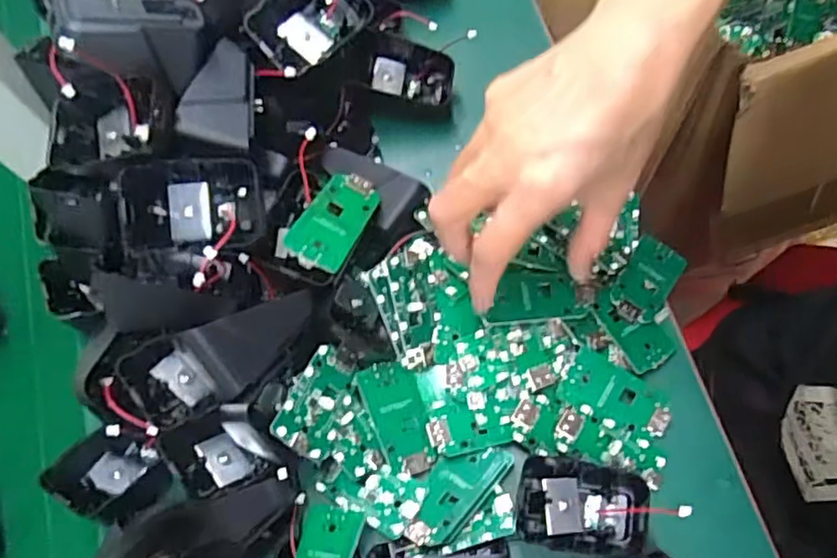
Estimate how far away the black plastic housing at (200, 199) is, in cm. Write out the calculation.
Edges: (118, 208), (265, 203)
Actual size ≈ 7.4 cm
Size in pixels = √((265 - 118)² + (208 - 203)²) = 147 px
Focal length ≈ 630 px
Depth = focal length × actual size / size in pixels = 630 × 7.4 / 147 = 31.7 cm
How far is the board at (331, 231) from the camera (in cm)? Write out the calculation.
Edges: (357, 176), (304, 267)
Actual size ≈ 5.8 cm
Size in pixels = √((357 - 304)² + (267 - 176)²) = 105 px
Depth = focal length × actual size / size in pixels = 630 × 5.8 / 105 = 34.8 cm
